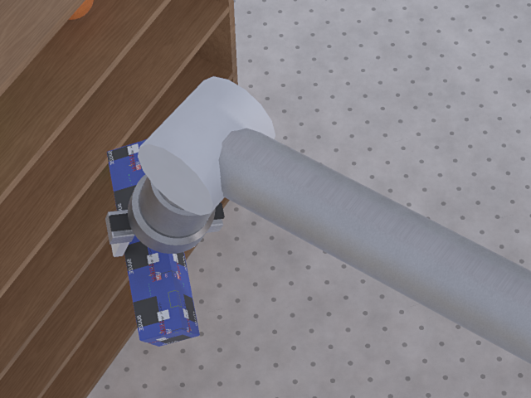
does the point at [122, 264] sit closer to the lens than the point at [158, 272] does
No.

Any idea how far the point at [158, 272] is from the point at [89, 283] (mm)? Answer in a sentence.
The estimated distance from the point at [89, 283] to the point at [158, 272] is 798mm.

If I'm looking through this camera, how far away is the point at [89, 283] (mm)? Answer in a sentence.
The distance between the lens and the point at [89, 283] is 1934mm.

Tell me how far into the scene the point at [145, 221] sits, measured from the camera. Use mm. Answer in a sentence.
Measured from the camera, the point at [145, 221] is 1077mm away.

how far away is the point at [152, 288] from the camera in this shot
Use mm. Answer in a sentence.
The point at [152, 288] is at a depth of 1154mm.

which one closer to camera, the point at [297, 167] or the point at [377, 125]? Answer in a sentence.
Comparing the point at [297, 167] with the point at [377, 125], the nearer to the camera is the point at [297, 167].

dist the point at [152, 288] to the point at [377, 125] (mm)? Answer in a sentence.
Between the point at [152, 288] and the point at [377, 125], the distance is 1194mm.

